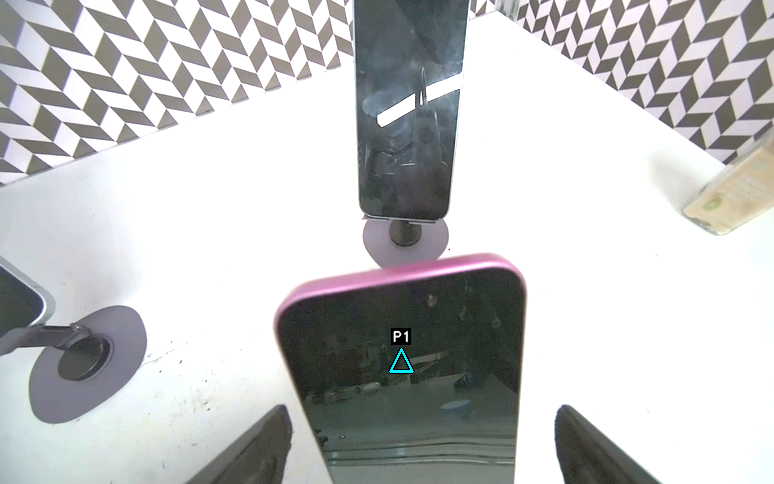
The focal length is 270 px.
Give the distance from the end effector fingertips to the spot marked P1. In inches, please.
1.0 inches
